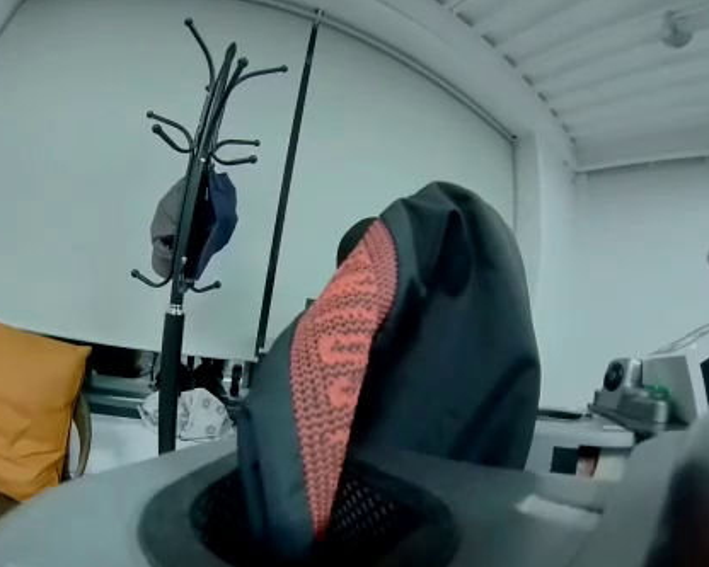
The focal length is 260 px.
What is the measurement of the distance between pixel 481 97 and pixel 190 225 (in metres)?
2.115

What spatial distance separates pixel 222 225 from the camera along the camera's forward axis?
0.519 metres

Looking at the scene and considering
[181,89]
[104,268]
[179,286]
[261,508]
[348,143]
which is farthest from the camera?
[348,143]

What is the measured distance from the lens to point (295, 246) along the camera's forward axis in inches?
40.83

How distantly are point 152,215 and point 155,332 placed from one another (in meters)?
0.449

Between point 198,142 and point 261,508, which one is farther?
point 198,142

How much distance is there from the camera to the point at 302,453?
65mm

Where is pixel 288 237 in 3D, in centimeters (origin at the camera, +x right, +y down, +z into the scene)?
(-26.2, -19.2, 102.1)

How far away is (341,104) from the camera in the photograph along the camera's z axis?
115.1 cm

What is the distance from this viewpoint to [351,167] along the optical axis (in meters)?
1.171

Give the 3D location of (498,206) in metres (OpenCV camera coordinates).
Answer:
(1.042, -0.550, 1.801)

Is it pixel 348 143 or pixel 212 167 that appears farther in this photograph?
pixel 348 143

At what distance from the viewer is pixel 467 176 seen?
1.616 metres

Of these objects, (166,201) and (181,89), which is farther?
(181,89)

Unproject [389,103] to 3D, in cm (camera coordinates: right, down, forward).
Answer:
(22.9, -98.3, 130.1)

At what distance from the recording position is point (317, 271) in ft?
3.569

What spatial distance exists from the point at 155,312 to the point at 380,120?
4.570ft

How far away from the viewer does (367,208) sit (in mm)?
1211

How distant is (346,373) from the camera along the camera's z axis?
0.078 m

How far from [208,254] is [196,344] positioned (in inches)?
20.46

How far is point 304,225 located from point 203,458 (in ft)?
3.443

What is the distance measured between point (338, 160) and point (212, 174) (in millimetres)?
729

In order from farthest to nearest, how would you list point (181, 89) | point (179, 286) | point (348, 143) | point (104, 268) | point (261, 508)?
point (348, 143) > point (181, 89) > point (104, 268) > point (179, 286) > point (261, 508)
